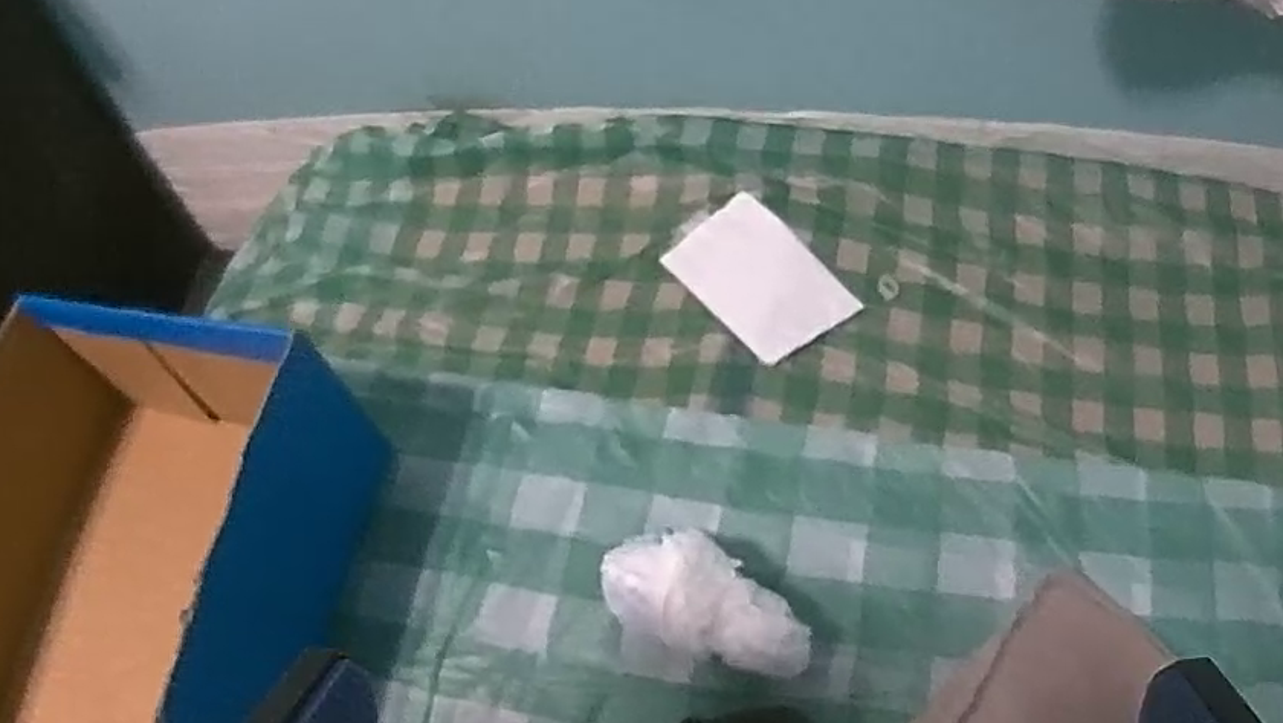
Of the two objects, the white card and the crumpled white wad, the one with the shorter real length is the crumpled white wad.
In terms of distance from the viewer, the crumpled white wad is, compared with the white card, closer.
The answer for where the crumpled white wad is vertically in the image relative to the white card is down.
